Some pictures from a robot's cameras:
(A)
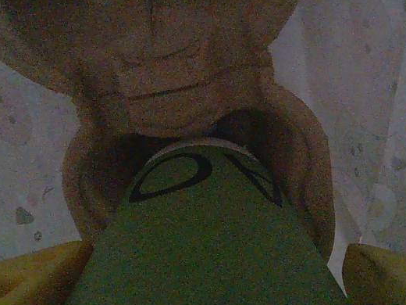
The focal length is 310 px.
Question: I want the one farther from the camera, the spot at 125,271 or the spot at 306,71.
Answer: The spot at 306,71

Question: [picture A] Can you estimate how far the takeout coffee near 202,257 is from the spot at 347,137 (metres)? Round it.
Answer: 0.13m

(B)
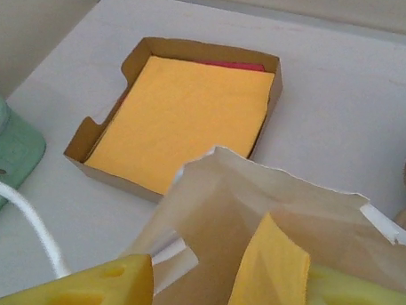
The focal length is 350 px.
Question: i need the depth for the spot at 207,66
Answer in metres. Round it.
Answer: 0.48m

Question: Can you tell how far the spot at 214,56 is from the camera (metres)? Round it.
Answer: 0.47m

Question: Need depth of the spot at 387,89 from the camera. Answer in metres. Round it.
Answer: 0.42m

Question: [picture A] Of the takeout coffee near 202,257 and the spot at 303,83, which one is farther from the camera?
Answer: The spot at 303,83

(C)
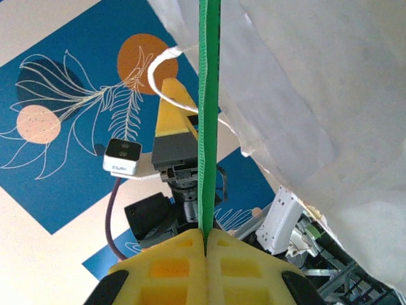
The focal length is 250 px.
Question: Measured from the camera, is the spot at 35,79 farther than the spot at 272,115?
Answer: Yes

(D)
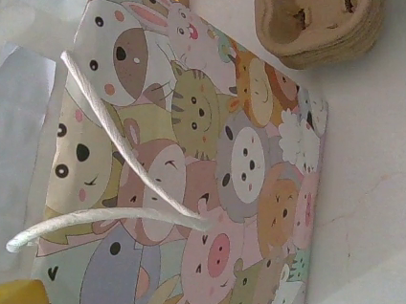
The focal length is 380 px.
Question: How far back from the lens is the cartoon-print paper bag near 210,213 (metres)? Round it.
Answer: 0.20m

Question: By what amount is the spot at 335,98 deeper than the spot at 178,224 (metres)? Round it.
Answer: 0.18m

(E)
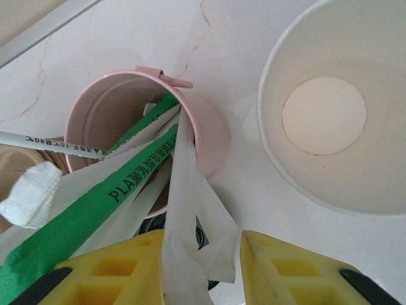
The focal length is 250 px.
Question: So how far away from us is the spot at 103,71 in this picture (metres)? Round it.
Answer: 0.28m

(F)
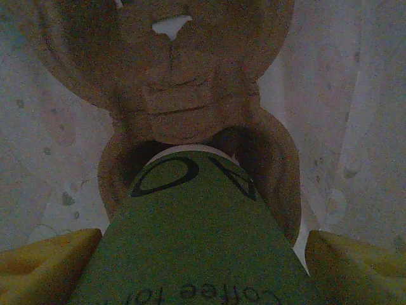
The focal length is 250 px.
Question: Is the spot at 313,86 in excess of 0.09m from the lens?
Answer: Yes

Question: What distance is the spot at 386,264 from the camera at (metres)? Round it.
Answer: 0.07m

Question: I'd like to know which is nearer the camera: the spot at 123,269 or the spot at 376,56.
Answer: The spot at 123,269

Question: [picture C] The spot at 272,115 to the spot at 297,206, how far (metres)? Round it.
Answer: 0.38m

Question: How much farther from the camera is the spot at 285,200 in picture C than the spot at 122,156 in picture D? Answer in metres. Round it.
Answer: 0.35m

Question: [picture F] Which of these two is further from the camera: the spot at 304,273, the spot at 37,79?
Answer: The spot at 37,79

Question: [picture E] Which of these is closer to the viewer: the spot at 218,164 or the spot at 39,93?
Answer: The spot at 218,164

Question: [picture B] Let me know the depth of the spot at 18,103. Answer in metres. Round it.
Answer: 0.59m

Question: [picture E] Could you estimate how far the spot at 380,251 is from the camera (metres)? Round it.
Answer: 0.22m

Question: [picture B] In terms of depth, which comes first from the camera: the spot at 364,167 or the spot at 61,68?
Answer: The spot at 364,167

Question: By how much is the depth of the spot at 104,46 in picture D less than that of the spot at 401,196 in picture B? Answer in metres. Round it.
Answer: 0.21m

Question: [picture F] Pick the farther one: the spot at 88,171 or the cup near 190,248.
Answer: The spot at 88,171

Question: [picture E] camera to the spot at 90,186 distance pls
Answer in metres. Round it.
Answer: 0.10m

